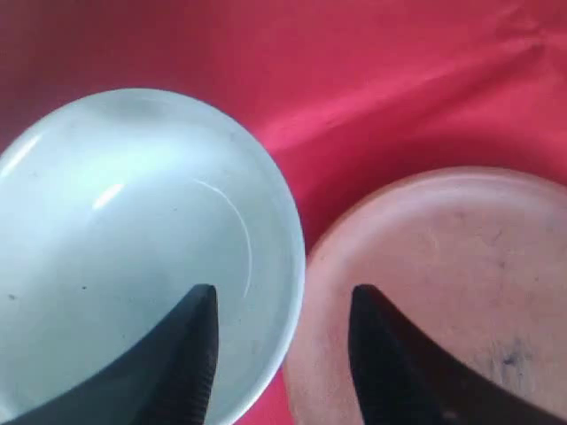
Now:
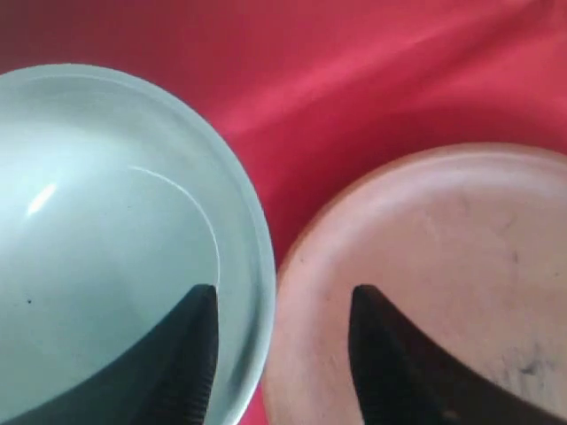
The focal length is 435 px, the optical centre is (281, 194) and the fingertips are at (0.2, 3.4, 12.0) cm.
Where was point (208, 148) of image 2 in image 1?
[253, 160]
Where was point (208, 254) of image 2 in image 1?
[240, 253]
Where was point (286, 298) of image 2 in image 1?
[308, 291]
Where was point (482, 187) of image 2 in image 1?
[477, 204]
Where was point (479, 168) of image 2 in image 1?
[475, 188]
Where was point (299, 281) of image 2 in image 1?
[319, 276]
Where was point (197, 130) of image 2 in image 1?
[245, 145]
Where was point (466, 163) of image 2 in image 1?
[464, 183]
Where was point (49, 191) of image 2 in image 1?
[110, 192]
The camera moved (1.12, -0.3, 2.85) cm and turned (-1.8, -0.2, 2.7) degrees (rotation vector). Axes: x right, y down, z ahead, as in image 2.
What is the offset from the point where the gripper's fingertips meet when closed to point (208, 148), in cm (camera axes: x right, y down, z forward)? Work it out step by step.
Match in image 1: (253, 160)
Lens distortion: small
With the camera's turn undone = (253, 160) rotated by (1.8, 0.2, -2.7) degrees = (253, 148)
Disparity in x = 253 - 208 = 45 px
Pixels from centre = 253 - 281 = -28 px
Depth = (focal length × move right - pixels from centre × move ahead) / disparity = (435 × 1.12 - (-28) × 2.85) / 45 = (487.2 - (-79.8)) / 45 = 567 / 45 = 12.6 cm
Right of the camera = (x - centre x) × depth / focal length = (208 - 281) × 12.6 / 435 = -2.1 cm
Down from the camera = (y - centre y) × depth / focal length = (148 - 194) × 12.6 / 435 = -1.3 cm
Offset = (right, down, depth) - fingertips = (-2.1, -1.3, 12.6) - (0.2, 3.4, 12.0) = (-2.3, -4.7, 0.6) cm
If I closed now, would that point be between the fingertips? no
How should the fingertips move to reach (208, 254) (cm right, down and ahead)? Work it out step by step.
Match in image 1: (240, 253)
Lens distortion: small
With the camera's turn undone = (240, 253) rotated by (1.8, 0.2, -2.7) degrees = (244, 241)
Disparity in x = 244 - 208 = 36 px
Pixels from centre = 244 - 281 = -37 px
Depth = (focal length × move right - pixels from centre × move ahead) / disparity = (435 × 1.12 - (-37) × 2.85) / 36 = (487.2 - (-105.45)) / 36 = 592.65 / 36 = 16.5 cm
Right of the camera = (x - centre x) × depth / focal length = (208 - 281) × 16.5 / 435 = -2.8 cm
Down from the camera = (y - centre y) × depth / focal length = (254 - 194) × 16.5 / 435 = 2.3 cm
Offset = (right, down, depth) - fingertips = (-2.8, 2.3, 16.5) - (0.2, 3.4, 12.0) = (-3.0, -1.1, 4.5) cm
If I closed now, would that point be between the fingertips? no
